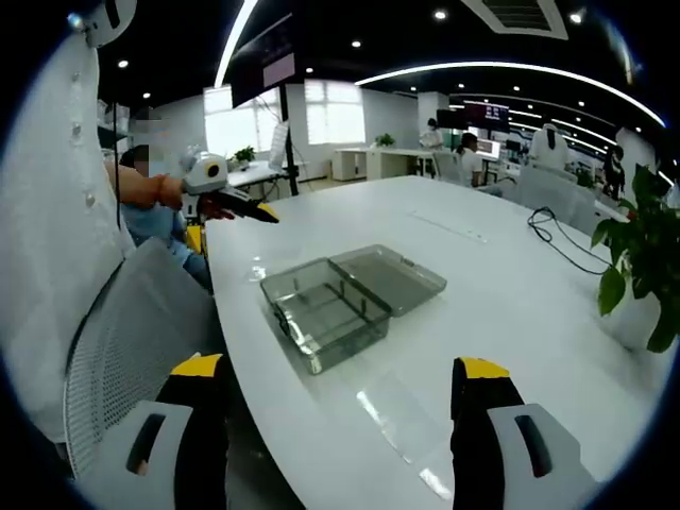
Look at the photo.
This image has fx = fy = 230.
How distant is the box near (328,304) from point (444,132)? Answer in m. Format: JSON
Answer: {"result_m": 4.35}
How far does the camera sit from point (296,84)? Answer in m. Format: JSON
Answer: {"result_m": 4.00}
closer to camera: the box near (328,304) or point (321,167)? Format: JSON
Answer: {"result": "box near (328,304)"}
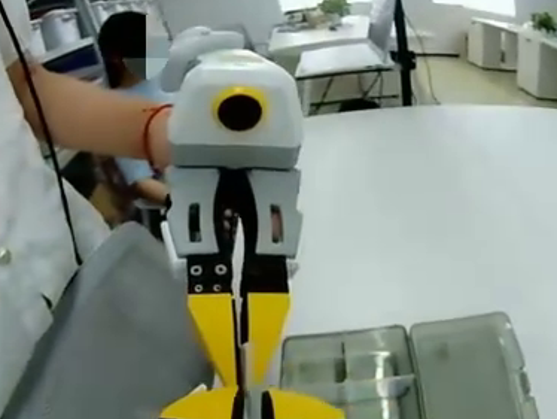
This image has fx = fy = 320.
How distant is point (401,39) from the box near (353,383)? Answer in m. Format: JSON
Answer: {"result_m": 0.95}
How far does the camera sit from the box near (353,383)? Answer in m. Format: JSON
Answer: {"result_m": 0.23}
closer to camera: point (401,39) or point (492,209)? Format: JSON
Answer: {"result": "point (492,209)"}
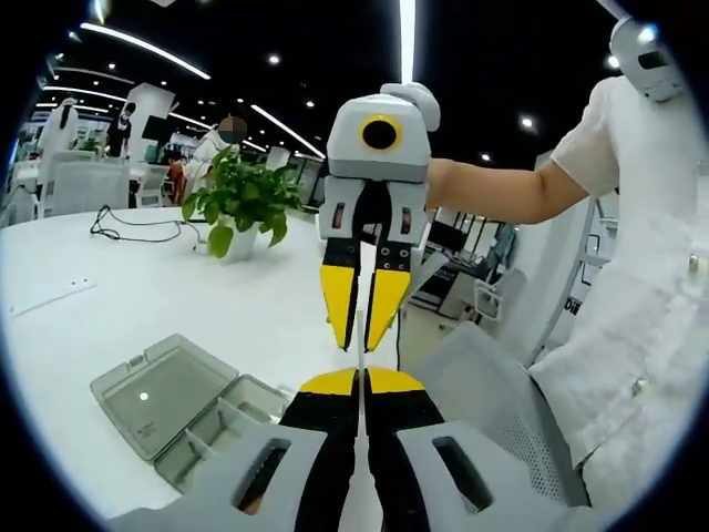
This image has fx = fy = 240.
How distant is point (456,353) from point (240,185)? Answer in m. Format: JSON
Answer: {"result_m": 0.62}
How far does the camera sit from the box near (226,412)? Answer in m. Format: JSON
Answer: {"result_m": 0.17}
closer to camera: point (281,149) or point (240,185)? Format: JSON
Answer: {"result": "point (240,185)"}
